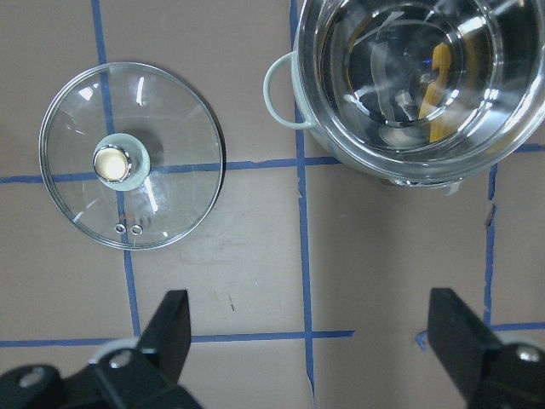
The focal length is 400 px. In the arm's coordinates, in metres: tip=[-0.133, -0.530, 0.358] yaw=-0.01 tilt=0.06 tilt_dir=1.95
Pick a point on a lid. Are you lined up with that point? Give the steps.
Lid: at (131, 142)
Spot straight below the gripper: (301, 191)
Gap right in the picture: about -0.198 m
Gap up in the picture: about 0.066 m
Picture right, in the arm's axes = (cos(yaw), sin(yaw)) = (cos(-0.01), sin(-0.01)) = (1.000, -0.010)
Picture up, in the arm's axes = (-sin(yaw), cos(yaw)) = (0.010, 1.000)
Move = gap right * picture right + gap up * picture up = -0.198 * (1.000, -0.010) + 0.066 * (0.010, 1.000) = (-0.197, 0.068) m
New position = tip + move = (-0.133, -0.530) + (-0.197, 0.068) = (-0.330, -0.462) m
Length of the move = sqrt((-0.197)^2 + 0.068^2) = 0.208 m
Lined up (within 0.02 m)? 0.208 >= 0.02, so no
